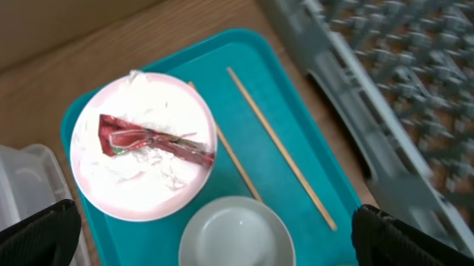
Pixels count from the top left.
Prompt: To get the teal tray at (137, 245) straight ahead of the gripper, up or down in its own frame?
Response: Shift down.

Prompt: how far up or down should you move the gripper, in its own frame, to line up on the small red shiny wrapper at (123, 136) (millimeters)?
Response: Move 91 millimeters down.

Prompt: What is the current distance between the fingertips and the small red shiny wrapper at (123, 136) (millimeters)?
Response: 249 millimeters from the fingertips.

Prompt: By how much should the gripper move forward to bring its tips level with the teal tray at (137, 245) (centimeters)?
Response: Still 17.2 centimeters.

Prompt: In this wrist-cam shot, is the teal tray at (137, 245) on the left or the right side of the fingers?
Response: From what I can see, left.

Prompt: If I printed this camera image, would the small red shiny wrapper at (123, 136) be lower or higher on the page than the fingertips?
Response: In the camera image, the small red shiny wrapper at (123, 136) appears higher than the fingertips.

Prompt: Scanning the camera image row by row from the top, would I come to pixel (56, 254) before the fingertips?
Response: No.

